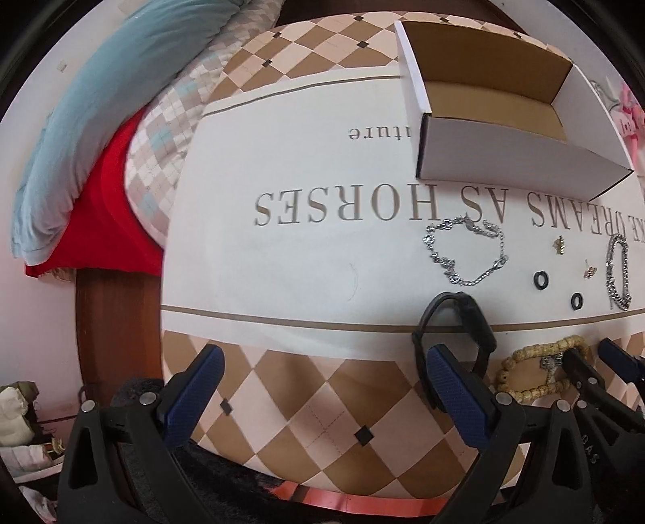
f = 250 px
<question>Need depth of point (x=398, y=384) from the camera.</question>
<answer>It's 5.9 inches away.</answer>
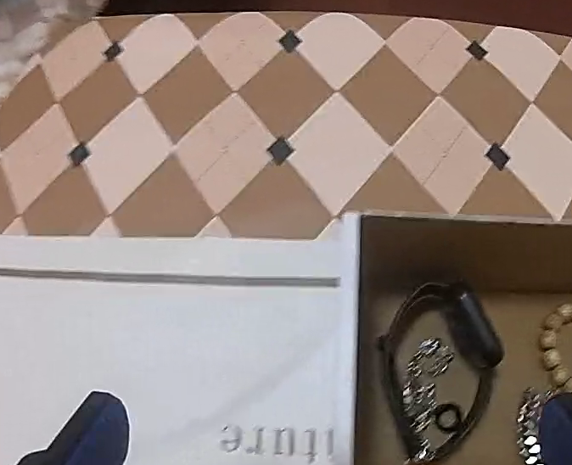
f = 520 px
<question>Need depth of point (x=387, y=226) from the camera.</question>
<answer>It's 7.3 inches away.</answer>
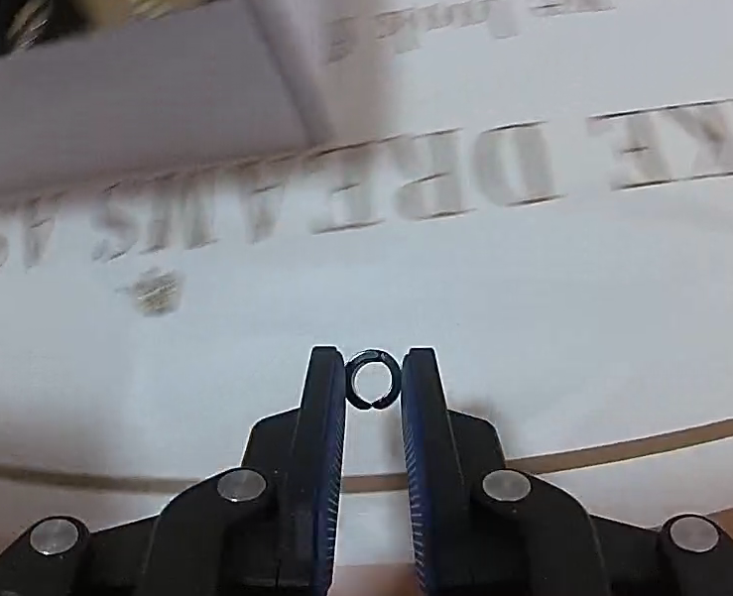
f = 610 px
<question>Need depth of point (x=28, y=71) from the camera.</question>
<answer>It's 5.6 inches away.</answer>
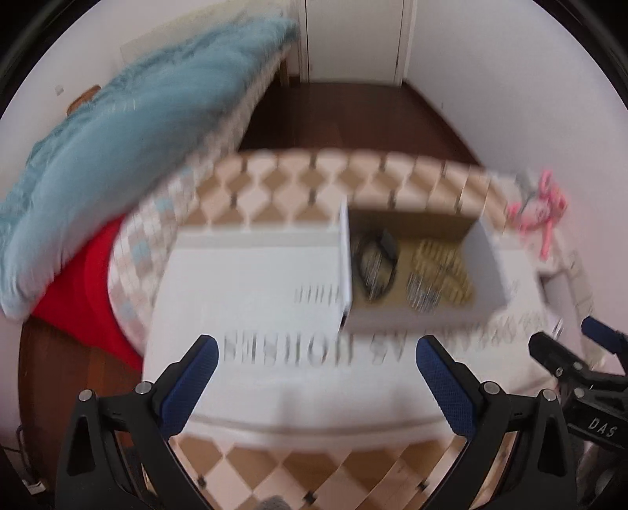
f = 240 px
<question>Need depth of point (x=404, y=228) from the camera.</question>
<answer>It's 10.8 inches away.</answer>
